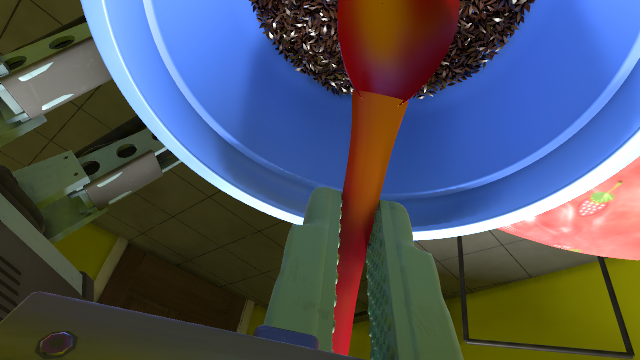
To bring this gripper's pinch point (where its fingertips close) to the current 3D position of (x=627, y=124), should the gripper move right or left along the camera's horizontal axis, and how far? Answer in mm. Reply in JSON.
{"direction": "right", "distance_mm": 152}

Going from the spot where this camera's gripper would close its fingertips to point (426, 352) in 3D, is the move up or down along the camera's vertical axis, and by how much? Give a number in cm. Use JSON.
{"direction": "down", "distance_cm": 2.1}

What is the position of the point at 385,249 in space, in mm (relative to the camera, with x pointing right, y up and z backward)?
(19, -20, -118)

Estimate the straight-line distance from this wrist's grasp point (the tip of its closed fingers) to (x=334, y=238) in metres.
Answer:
0.035

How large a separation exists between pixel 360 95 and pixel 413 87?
0.81 inches

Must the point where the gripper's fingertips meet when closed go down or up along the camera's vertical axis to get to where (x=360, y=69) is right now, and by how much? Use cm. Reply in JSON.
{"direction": "up", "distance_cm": 5.6}

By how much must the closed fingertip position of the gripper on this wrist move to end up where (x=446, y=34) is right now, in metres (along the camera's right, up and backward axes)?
(0.035, 0.068, -0.003)

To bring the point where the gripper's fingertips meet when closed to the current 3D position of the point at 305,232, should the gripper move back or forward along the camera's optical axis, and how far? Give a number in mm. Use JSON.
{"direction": "back", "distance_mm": 36}

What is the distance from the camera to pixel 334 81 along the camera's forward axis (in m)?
0.367

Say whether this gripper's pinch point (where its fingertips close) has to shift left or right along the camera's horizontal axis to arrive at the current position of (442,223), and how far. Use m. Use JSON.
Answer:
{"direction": "right", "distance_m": 0.078}

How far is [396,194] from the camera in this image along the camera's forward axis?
33.1cm

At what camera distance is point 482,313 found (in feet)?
6.493

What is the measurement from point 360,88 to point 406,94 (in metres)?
0.017

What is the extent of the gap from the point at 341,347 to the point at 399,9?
0.130 m

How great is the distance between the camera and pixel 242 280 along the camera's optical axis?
2396 millimetres

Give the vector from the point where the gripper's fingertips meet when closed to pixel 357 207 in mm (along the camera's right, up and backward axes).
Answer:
(1, 4, 8)

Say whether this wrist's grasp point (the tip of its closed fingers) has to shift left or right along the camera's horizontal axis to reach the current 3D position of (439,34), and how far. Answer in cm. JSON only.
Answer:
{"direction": "right", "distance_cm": 3.3}

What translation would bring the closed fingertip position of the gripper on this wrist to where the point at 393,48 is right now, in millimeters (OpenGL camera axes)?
(17, 66, -13)

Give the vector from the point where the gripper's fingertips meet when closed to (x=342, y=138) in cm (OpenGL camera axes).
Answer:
(0.7, 4.9, -20.2)

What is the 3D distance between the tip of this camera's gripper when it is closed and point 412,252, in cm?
3.7
